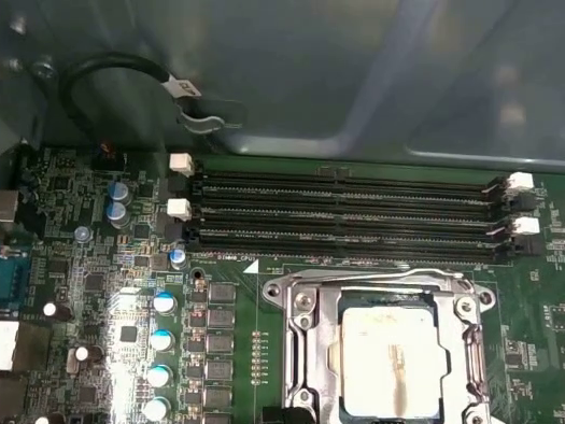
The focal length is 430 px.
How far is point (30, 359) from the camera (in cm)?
15.6
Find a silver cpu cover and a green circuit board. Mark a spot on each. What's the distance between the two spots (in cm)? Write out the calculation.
Silver cpu cover: pixel (384, 354), depth ≈ 17.1 cm
Green circuit board: pixel (545, 325), depth ≈ 18.7 cm
Gap across the image ≈ 7.7 cm
Depth gap = 18.7 − 17.1 = 1.6 cm
Straight-line distance = √(gap across the image² + depth gap²) = √(7.7² + 1.6²) = 7.9 cm
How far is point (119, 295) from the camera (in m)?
0.177
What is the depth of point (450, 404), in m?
0.169
